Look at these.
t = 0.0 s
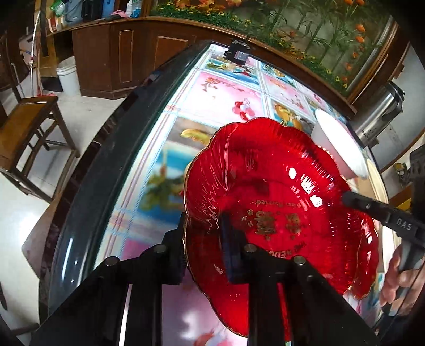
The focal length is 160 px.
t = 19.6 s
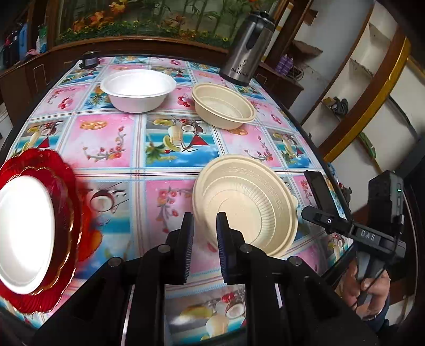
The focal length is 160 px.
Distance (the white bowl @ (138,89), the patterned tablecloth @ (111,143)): 16.8 centimeters
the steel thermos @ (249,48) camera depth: 40.0 centimeters
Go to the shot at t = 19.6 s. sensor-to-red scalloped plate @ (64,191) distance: 13.5 centimeters
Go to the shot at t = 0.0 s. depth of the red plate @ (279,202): 16.3 centimeters
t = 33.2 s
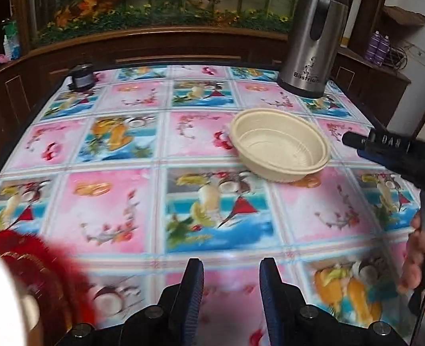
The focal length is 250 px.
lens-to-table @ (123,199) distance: 29.2 centimeters
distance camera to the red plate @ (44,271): 18.4 centimeters
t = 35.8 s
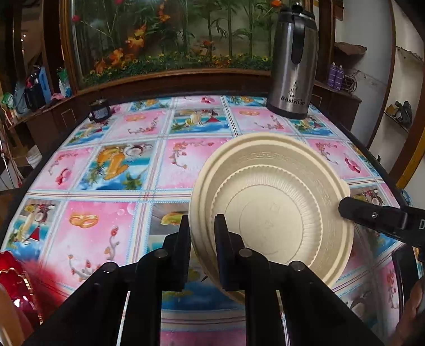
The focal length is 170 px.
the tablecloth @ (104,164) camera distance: 26.5 centimeters
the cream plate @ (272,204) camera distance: 16.4 centimeters
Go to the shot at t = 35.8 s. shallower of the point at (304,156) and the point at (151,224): The point at (304,156)
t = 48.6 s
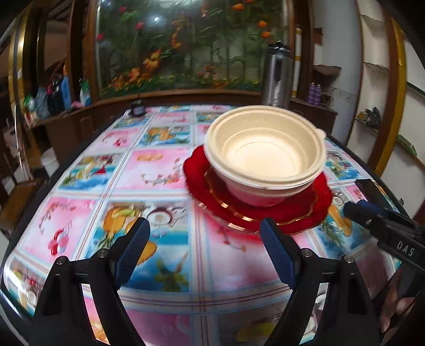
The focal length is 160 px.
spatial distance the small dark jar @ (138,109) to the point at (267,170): 54.0 centimeters
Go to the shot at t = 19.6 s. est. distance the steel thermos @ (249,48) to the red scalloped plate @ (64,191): 59.0 centimeters
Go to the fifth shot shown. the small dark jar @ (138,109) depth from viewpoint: 55.0 centimeters
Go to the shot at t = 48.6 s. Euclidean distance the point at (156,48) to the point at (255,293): 152.6 centimeters
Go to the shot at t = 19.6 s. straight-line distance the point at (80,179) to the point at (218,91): 34.4 centimeters
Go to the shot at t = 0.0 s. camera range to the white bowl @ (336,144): 24.9 centimeters
